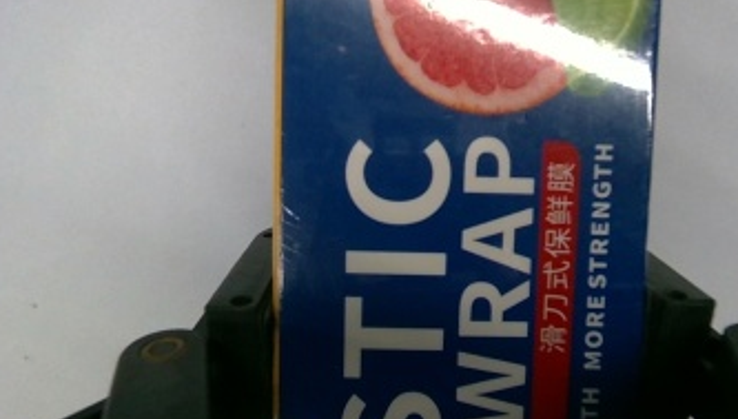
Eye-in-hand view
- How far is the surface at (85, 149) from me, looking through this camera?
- I'd say 12.3 centimeters.
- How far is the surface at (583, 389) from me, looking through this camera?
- I'd say 6.0 centimeters.
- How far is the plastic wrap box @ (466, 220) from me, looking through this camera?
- I'd say 6.0 centimeters.
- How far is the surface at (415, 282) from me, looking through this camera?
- I'd say 6.0 centimeters.
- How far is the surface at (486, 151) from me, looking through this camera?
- I'd say 6.0 centimeters.
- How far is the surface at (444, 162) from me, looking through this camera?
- I'd say 6.0 centimeters.
